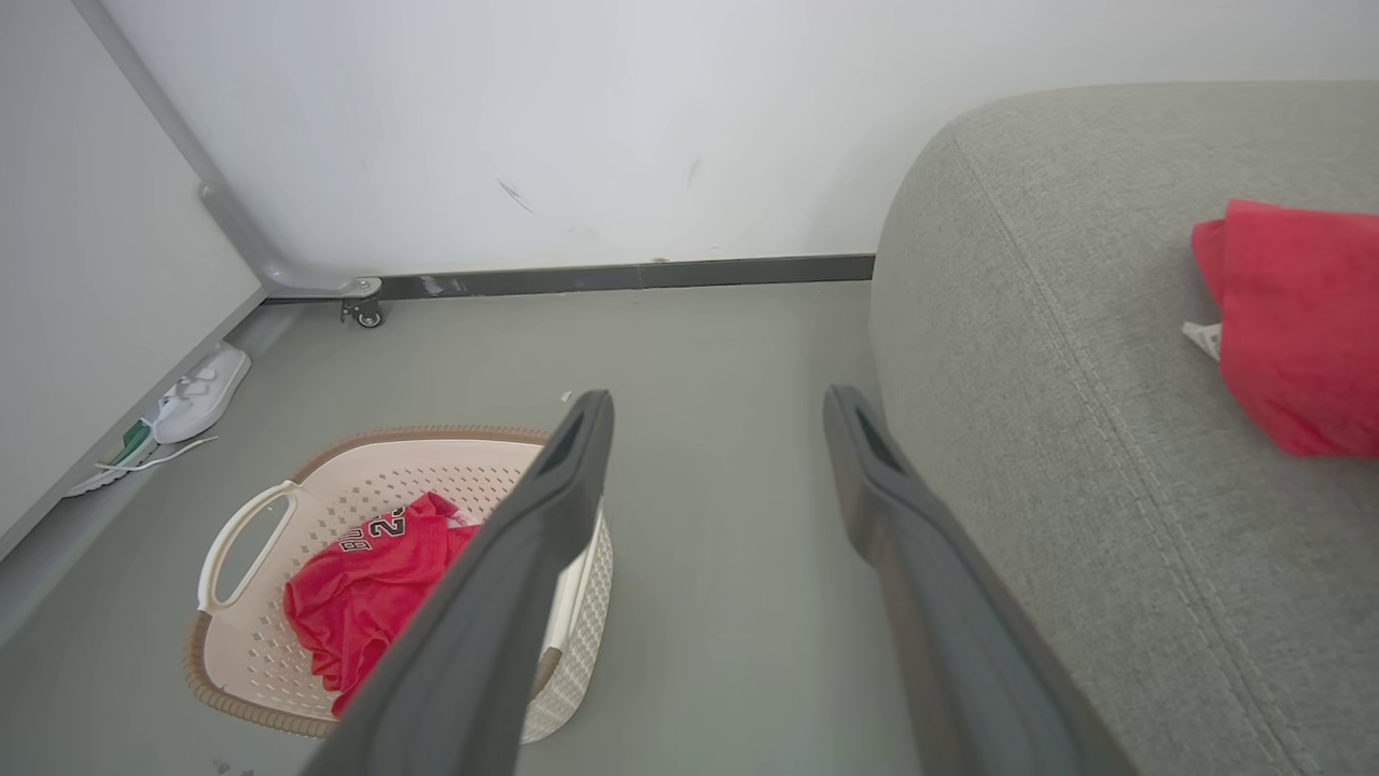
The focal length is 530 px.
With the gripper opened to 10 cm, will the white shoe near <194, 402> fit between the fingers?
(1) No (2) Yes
(2) Yes
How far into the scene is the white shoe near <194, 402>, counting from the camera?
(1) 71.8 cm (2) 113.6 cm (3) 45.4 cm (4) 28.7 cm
(1) 71.8 cm
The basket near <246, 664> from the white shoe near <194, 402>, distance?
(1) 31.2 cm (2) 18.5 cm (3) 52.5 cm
(3) 52.5 cm
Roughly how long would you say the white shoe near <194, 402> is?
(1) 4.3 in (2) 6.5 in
(2) 6.5 in
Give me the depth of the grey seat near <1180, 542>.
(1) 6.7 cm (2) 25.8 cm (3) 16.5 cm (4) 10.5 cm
(3) 16.5 cm
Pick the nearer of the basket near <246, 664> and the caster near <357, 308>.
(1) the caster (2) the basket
(2) the basket
